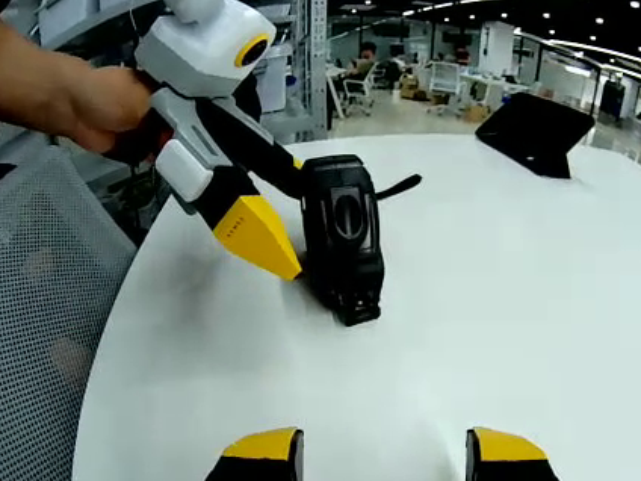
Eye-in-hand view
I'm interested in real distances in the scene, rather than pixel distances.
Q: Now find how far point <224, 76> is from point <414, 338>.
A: 20.4 cm.
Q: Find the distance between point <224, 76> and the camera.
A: 17.8 cm.
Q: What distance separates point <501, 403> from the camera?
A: 13.7 cm.
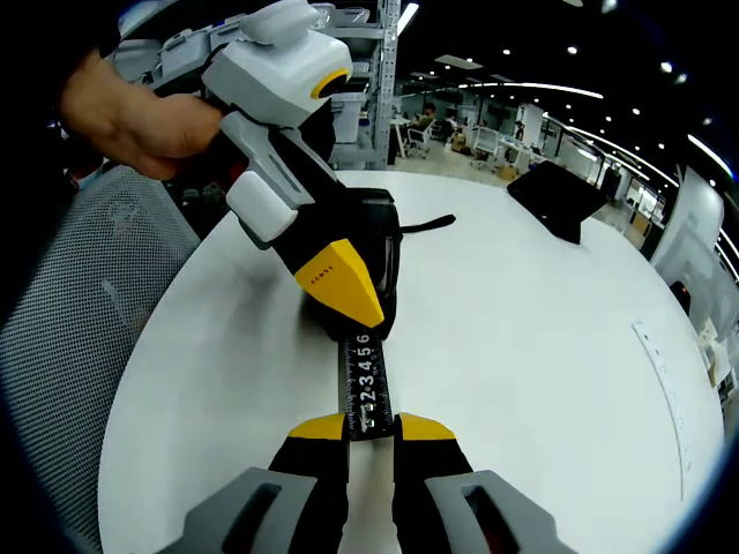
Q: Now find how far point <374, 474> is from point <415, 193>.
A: 40.0 cm.
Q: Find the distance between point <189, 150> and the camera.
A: 8.6 cm.
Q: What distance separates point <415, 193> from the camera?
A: 39.2 cm.
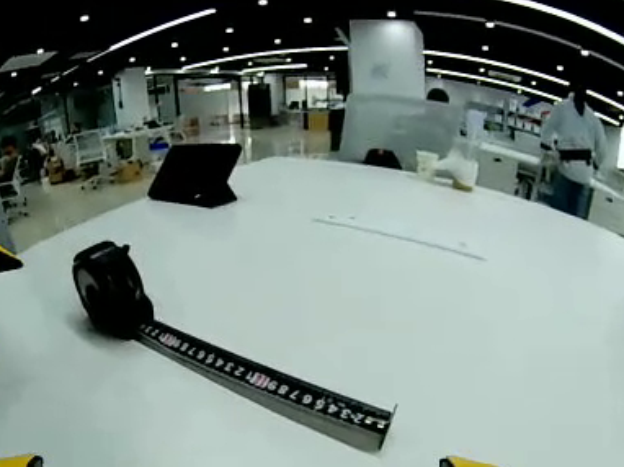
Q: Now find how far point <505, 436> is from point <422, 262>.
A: 28.2 cm.
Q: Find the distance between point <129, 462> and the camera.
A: 16.5 cm.
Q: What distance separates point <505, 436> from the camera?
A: 20.2 cm.
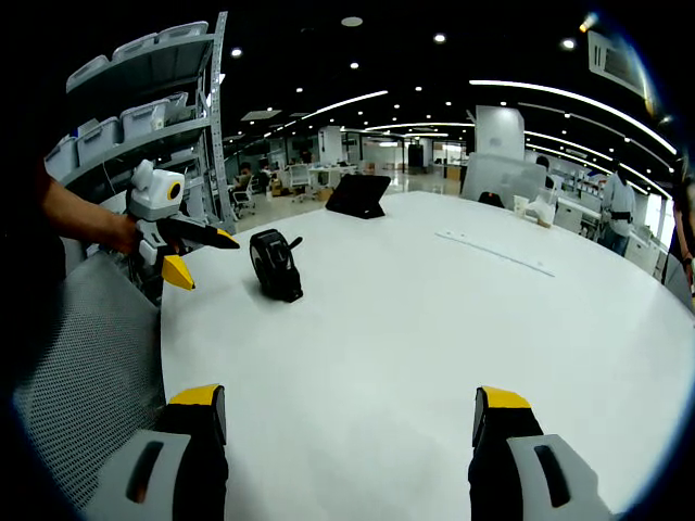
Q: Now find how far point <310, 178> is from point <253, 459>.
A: 513.0 cm.
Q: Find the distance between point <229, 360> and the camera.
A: 21.2 cm.
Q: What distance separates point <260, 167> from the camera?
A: 506.5 cm.
